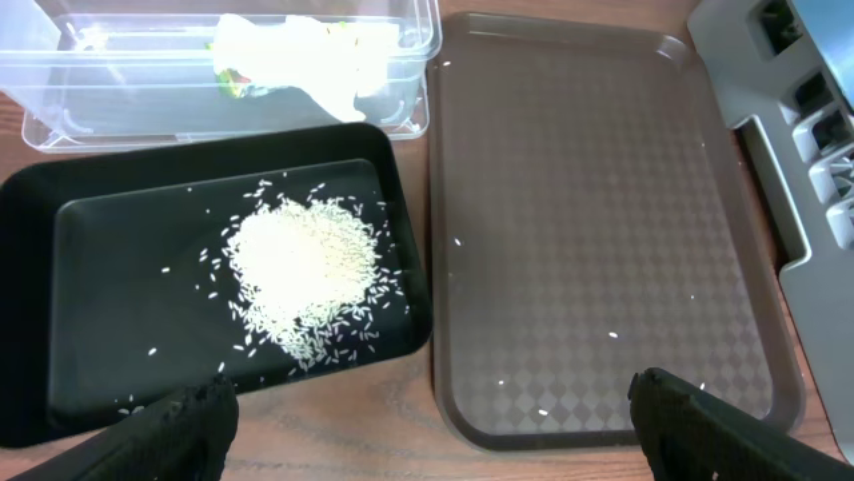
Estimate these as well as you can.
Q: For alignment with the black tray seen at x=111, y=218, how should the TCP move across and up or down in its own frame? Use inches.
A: 9.7 inches to the left and 2.3 inches down
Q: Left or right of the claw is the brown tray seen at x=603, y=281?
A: right
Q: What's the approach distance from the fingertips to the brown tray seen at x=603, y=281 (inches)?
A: approximately 9.7 inches
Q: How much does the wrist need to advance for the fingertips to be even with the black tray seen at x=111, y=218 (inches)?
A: approximately 9.2 inches
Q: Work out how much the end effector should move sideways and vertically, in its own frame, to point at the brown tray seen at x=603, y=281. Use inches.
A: 5.8 inches to the right and 4.7 inches down
